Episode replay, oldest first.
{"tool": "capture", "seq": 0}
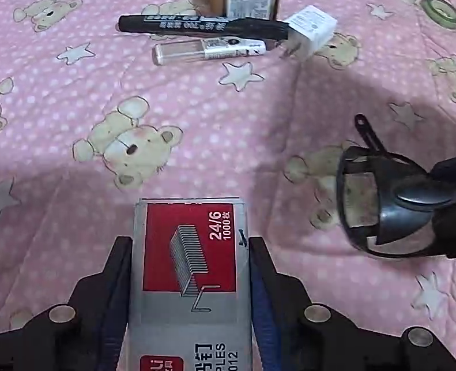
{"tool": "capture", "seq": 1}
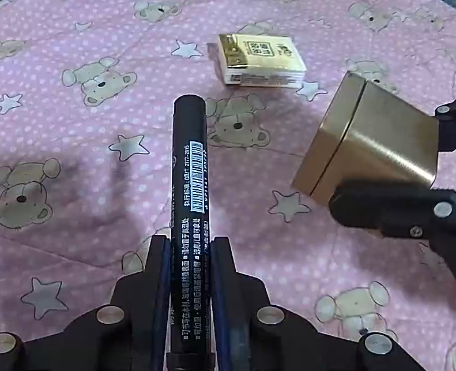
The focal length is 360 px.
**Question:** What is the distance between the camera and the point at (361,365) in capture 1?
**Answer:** About 69 mm

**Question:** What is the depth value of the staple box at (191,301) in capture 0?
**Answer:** About 103 mm

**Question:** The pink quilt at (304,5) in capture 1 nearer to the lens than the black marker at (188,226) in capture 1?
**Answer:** No

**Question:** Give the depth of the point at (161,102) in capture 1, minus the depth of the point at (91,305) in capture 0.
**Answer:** 207 mm

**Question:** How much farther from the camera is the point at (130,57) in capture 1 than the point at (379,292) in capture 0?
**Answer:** 140 mm

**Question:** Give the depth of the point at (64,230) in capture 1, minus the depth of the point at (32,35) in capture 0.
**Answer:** -34 mm

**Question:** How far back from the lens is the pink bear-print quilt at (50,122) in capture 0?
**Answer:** About 211 mm

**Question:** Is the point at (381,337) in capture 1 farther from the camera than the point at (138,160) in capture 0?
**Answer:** No

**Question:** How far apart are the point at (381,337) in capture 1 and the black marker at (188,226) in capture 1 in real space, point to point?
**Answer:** About 72 mm

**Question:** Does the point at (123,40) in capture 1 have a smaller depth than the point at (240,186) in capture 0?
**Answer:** No

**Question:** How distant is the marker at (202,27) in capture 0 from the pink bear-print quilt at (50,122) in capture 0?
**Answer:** About 130 mm

